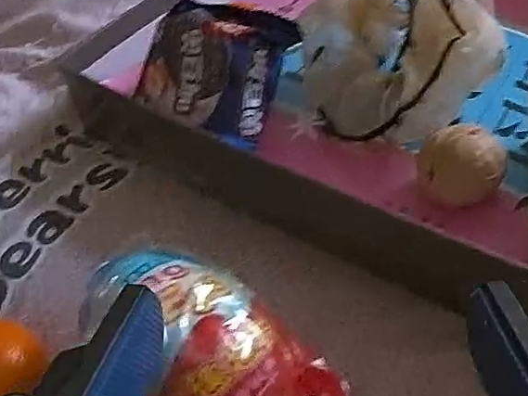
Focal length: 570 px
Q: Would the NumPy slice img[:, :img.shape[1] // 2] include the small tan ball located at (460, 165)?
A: No.
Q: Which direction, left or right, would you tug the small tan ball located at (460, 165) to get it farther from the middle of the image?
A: Right.
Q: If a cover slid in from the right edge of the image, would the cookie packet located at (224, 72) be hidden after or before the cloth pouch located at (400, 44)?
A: After.
